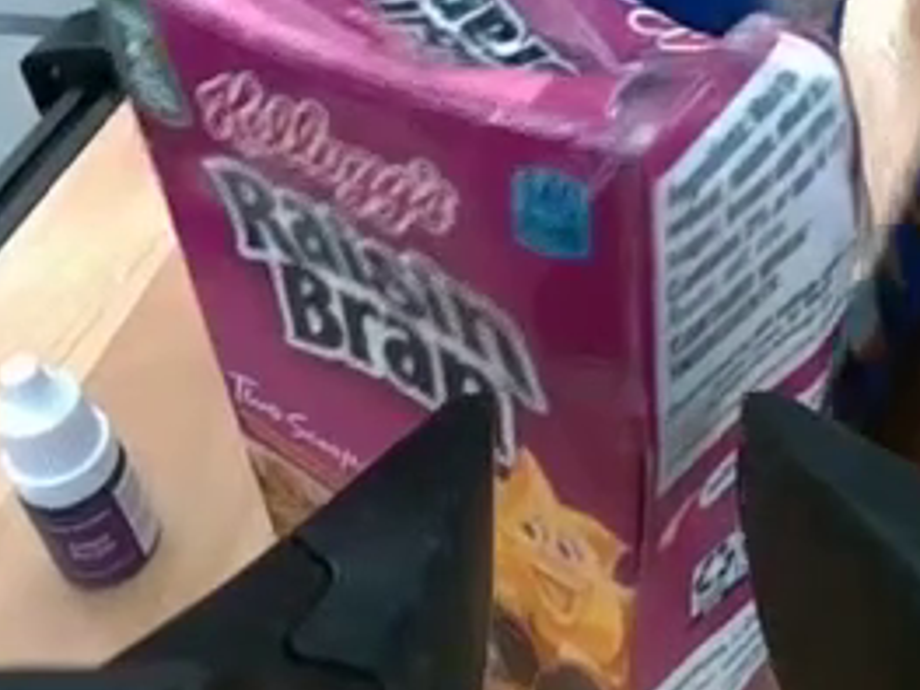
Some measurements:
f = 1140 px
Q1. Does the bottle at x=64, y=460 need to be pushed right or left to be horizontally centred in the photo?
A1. right

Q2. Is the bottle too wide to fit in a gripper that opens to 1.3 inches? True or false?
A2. false

